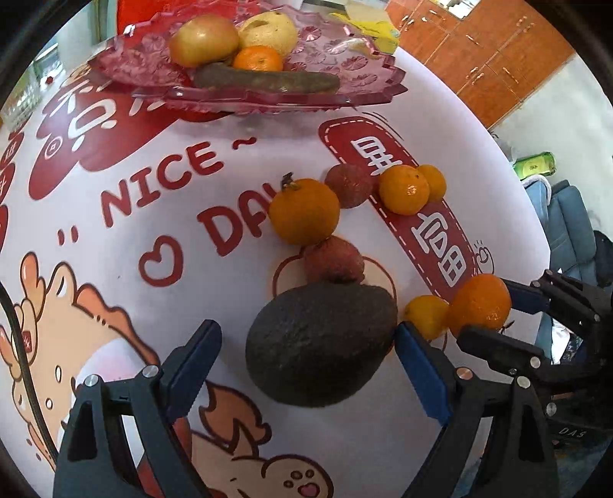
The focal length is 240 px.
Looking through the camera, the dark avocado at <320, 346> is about 8 cm away.
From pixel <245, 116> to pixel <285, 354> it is 18 cm.
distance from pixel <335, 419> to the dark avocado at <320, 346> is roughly 8 cm
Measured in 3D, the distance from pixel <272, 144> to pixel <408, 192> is 11 cm.
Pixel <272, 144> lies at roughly 16 cm from the camera.
